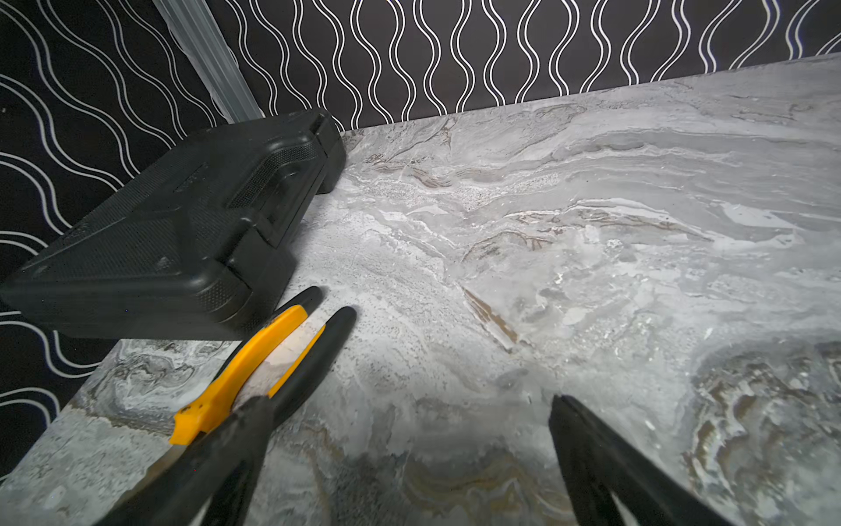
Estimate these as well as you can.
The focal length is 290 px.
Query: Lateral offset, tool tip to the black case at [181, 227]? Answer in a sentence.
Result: The sideways correction needed to align the end effector with the black case at [181, 227] is 170 mm left.
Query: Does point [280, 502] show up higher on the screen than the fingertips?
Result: No.
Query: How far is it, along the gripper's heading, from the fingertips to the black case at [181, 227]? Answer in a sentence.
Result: Along where the gripper points, the separation between its tips and the black case at [181, 227] is 136 mm.
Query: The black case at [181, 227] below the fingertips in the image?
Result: No.
